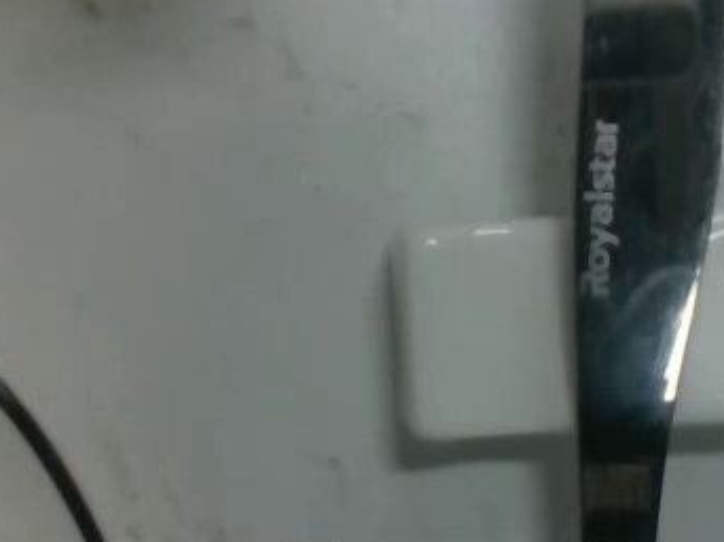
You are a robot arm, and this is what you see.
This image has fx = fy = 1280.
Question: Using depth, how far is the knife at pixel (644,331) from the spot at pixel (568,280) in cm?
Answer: 1.3cm

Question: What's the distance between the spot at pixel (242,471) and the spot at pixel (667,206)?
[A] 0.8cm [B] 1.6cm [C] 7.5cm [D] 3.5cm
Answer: [C] 7.5cm

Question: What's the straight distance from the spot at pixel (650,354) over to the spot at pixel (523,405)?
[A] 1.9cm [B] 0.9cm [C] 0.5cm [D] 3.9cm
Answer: [A] 1.9cm

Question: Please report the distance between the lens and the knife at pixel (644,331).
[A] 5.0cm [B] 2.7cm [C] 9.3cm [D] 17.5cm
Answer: [D] 17.5cm

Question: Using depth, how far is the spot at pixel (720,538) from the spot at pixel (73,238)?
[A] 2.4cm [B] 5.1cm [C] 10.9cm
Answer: [C] 10.9cm

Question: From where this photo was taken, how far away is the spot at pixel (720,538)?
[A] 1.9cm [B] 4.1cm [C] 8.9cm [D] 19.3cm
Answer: [D] 19.3cm

